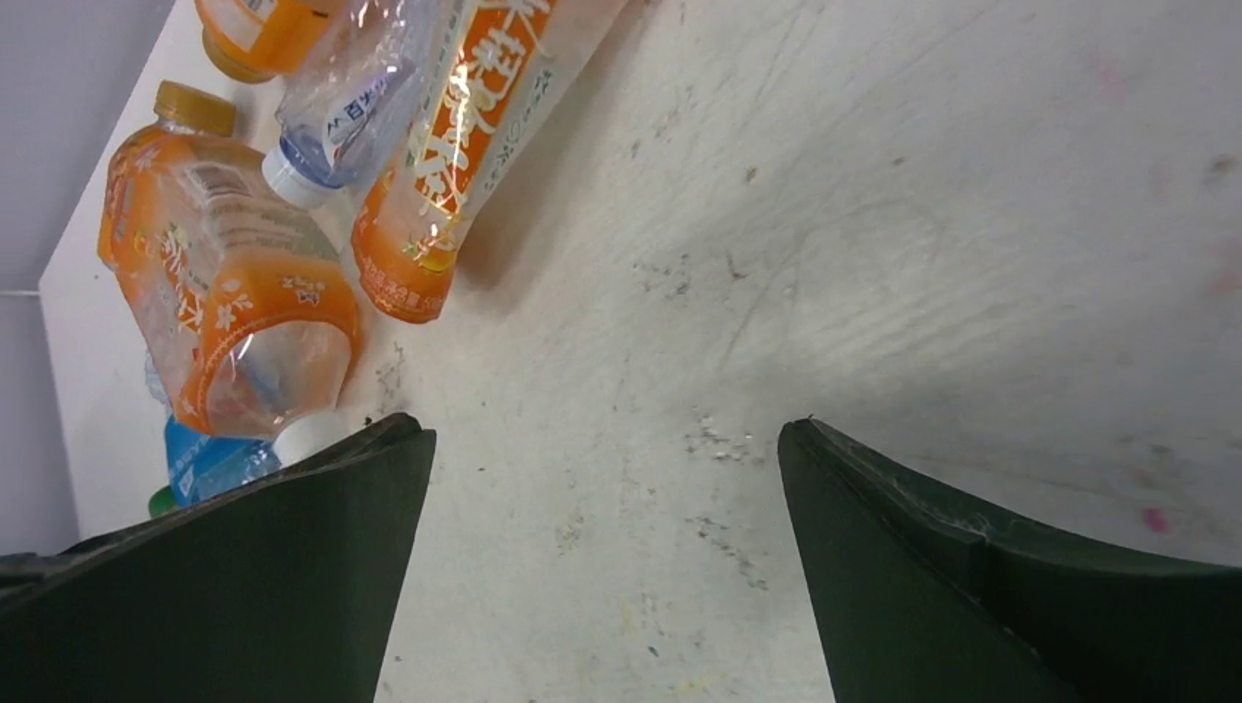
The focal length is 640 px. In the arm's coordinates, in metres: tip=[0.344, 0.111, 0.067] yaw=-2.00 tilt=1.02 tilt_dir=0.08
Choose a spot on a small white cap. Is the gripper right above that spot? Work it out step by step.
Small white cap: at (303, 194)
Spot straight below the gripper: (731, 403)
Error right in the picture ≈ -0.201 m
Error up in the picture ≈ 0.086 m
Picture right, in the arm's axes = (cos(yaw), sin(yaw)) = (cos(-2.00), sin(-2.00)) = (-0.416, -0.909)
Picture up, in the arm's axes = (-sin(yaw), cos(yaw)) = (0.909, -0.416)
Move = error right × picture right + error up × picture up = -0.201 × (-0.416, -0.909) + 0.086 × (0.909, -0.416) = (0.162, 0.147) m
Goal = tip + move = (0.344, 0.111) + (0.162, 0.147) = (0.506, 0.258) m
Length of the move = √(0.162² + 0.147²) = 0.219 m
Lined up (within 0.02 m)? 0.219 ≥ 0.02, so no
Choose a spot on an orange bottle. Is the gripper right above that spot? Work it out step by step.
Orange bottle: at (261, 32)
Spot straight below the gripper: (731, 403)
Error right in the picture ≈ -0.208 m
Error up in the picture ≈ 0.157 m
Picture right, in the arm's axes = (cos(yaw), sin(yaw)) = (cos(-2.00), sin(-2.00)) = (-0.416, -0.909)
Picture up, in the arm's axes = (-sin(yaw), cos(yaw)) = (0.909, -0.416)
Move = error right × picture right + error up × picture up = -0.208 × (-0.416, -0.909) + 0.157 × (0.909, -0.416) = (0.229, 0.124) m
Goal = tip + move = (0.344, 0.111) + (0.229, 0.124) = (0.573, 0.235) m
Length of the move = √(0.229² + 0.124²) = 0.260 m
Lined up (within 0.02 m)? 0.260 ≥ 0.02, so no
